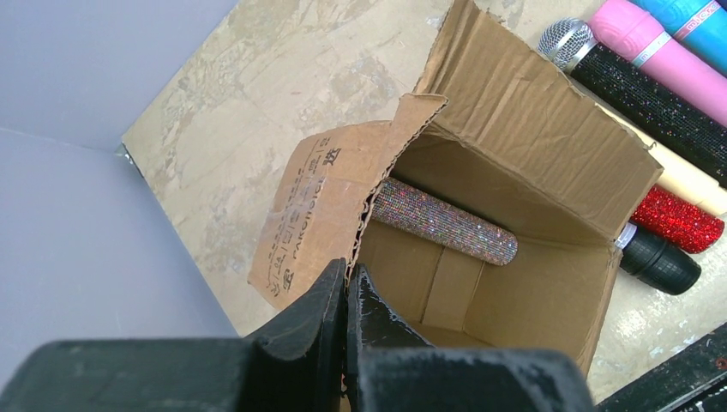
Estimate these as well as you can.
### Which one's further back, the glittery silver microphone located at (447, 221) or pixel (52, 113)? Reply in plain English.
Depth comparison of the glittery silver microphone located at (447, 221) and pixel (52, 113): the farther is pixel (52, 113).

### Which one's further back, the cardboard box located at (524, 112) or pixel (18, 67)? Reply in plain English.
Depth comparison of the cardboard box located at (524, 112) and pixel (18, 67): the farther is pixel (18, 67).

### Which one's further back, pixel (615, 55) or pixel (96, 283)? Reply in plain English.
Depth comparison of pixel (615, 55) and pixel (96, 283): the farther is pixel (96, 283).

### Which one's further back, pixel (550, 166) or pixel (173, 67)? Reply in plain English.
Depth comparison of pixel (550, 166) and pixel (173, 67): the farther is pixel (173, 67).

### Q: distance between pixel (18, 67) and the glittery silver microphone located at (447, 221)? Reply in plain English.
distance from pixel (18, 67) to the glittery silver microphone located at (447, 221) is roughly 548 millimetres

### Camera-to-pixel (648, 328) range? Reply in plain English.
The estimated depth of pixel (648, 328) from the camera is 367 millimetres.

